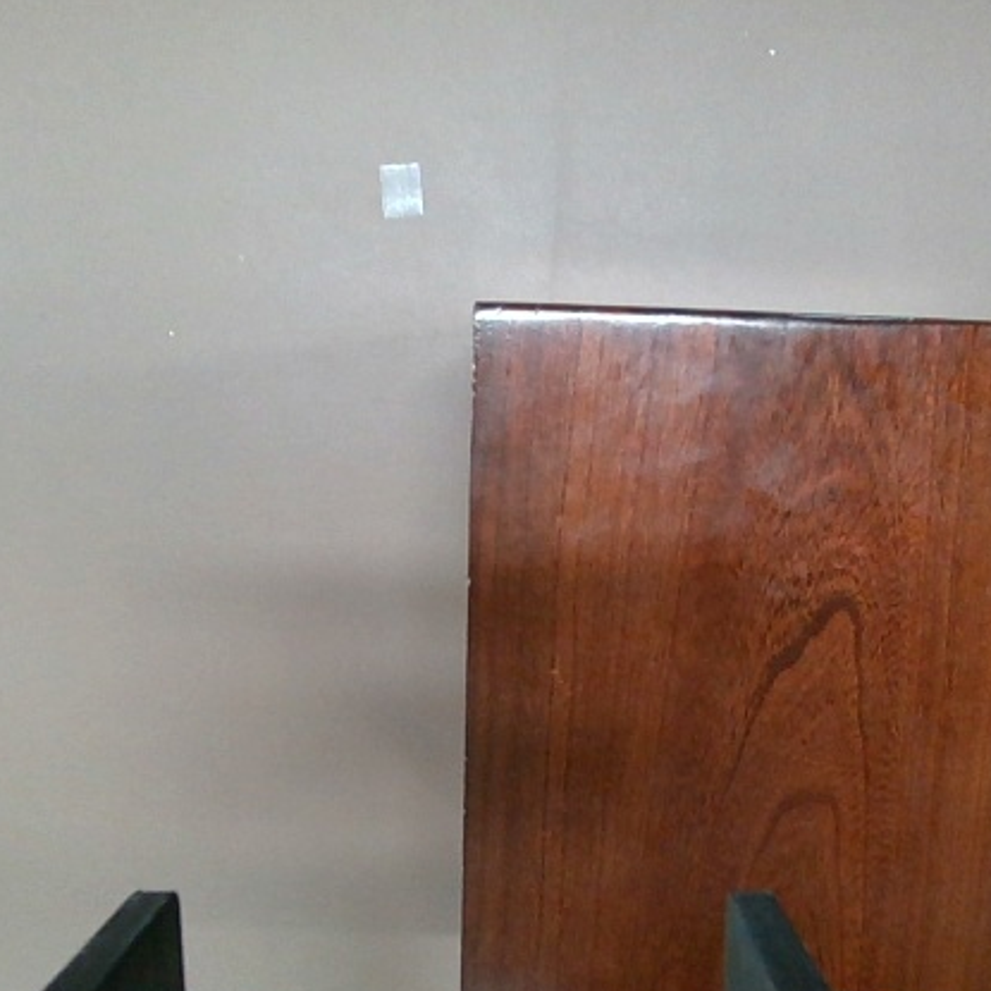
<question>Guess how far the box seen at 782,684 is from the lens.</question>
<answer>0.395 metres</answer>
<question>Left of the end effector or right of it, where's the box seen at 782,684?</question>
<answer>right</answer>
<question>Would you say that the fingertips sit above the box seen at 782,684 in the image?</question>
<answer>no</answer>
